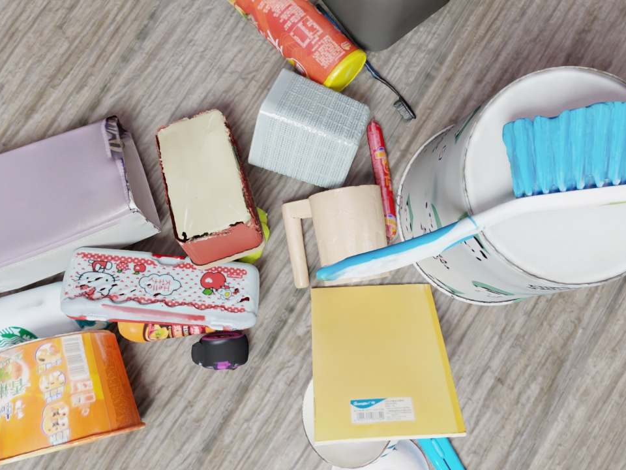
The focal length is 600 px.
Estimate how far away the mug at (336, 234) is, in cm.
69.1
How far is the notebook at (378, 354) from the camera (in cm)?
63.8
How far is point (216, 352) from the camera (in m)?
0.66
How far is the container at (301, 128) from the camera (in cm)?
67.8
